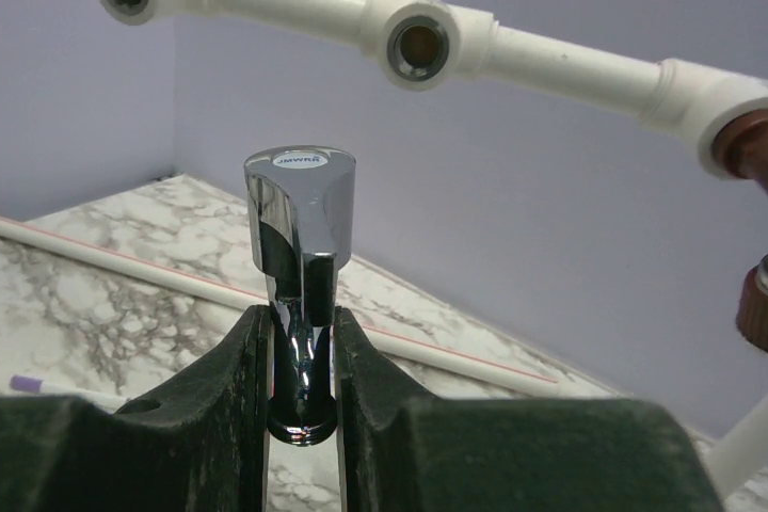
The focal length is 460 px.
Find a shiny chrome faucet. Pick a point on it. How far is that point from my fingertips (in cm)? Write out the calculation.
Where the fingertips would meet: pixel (304, 317), depth ≈ 14.9 cm
Shiny chrome faucet: pixel (300, 176), depth ≈ 11.7 cm
Forward = object depth - fingertip depth = 11.7 - 14.9 = -3.2 cm
Right of the fingertips ≈ 0.0 cm
Down from the fingertips ≈ -4.0 cm
Straight-line distance = sqrt(forward^2 + right^2 + down^2) = sqrt((-3.2)^2 + 0.0^2 + (-4.0)^2) = 5.1 cm
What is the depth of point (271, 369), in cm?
12.9
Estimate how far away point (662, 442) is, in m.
0.032
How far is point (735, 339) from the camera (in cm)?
52.6
